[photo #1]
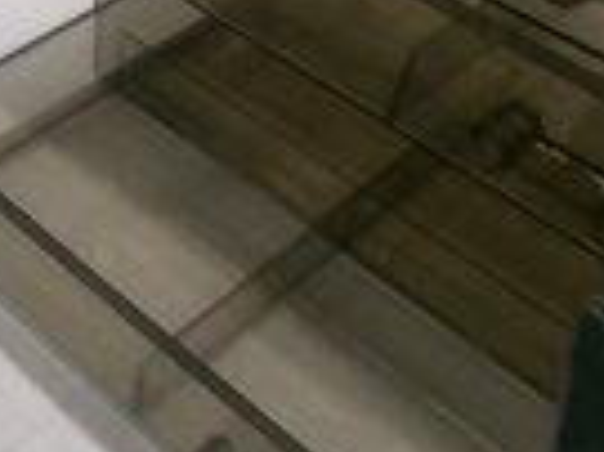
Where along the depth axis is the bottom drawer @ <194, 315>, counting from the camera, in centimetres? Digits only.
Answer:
20
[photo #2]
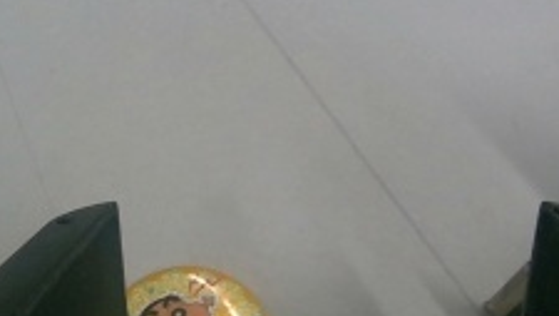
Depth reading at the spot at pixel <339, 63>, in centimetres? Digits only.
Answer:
20
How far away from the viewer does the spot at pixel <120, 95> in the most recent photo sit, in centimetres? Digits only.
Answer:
18
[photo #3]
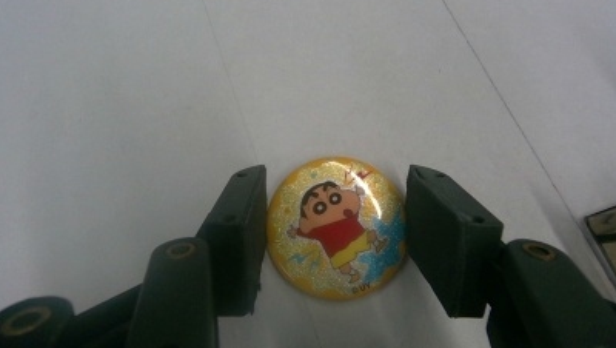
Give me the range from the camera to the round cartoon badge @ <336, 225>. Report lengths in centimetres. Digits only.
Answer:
9
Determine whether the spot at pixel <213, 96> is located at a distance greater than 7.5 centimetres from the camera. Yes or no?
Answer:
yes
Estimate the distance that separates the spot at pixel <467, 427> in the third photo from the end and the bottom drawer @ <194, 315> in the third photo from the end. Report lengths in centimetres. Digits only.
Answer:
6
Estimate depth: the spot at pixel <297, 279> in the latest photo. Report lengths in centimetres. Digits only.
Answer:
10
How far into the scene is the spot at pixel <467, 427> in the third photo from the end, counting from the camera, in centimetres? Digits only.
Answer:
20
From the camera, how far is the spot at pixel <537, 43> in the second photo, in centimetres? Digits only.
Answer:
21
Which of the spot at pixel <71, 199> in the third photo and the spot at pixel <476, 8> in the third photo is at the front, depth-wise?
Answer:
spot at pixel <71, 199> in the third photo
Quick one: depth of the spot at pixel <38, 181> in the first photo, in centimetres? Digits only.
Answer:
22
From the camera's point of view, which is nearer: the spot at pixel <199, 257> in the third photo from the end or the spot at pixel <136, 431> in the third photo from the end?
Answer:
spot at pixel <136, 431> in the third photo from the end
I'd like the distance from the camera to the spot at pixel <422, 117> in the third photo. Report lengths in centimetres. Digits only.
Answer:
12
